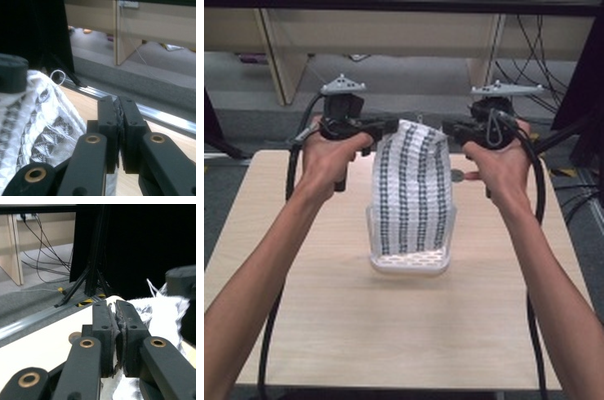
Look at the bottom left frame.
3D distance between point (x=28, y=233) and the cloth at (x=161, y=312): 1.6m
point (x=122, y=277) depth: 1.4m
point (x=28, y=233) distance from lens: 1.5m
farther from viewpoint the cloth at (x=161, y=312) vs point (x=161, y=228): Point (x=161, y=228)
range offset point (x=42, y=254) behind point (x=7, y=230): 0.9m
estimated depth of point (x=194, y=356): 0.5m
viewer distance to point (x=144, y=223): 1.1m
